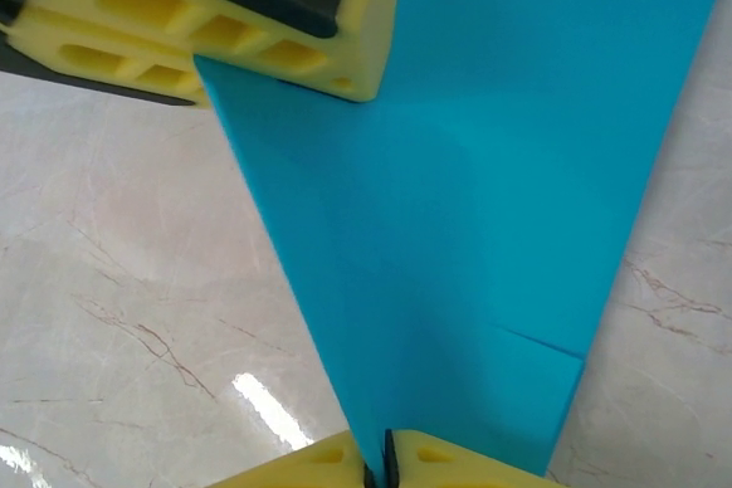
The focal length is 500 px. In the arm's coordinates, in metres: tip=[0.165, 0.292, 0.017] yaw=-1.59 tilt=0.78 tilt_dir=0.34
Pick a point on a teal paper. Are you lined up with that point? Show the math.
Teal paper: pixel (448, 216)
Spot straight below the gripper: (396, 450)
Error right in the picture ≈ 0.014 m
Error up in the picture ≈ 0.046 m
Picture right, in the arm's axes = (cos(yaw), sin(yaw)) = (cos(-1.59), sin(-1.59)) = (-0.019, -1.000)
Picture up, in the arm's axes = (-sin(yaw), cos(yaw)) = (1.000, -0.019)
Move = error right × picture right + error up × picture up = 0.014 × (-0.019, -1.000) + 0.046 × (1.000, -0.019) = (0.046, -0.015) m
Target = tip + move = (0.165, 0.292) + (0.046, -0.015) = (0.211, 0.277) m
Length of the move = √(0.046² + (-0.015)²) = 0.048 m
Lined up (within 0.02 m)? 0.048 ≥ 0.02, so no
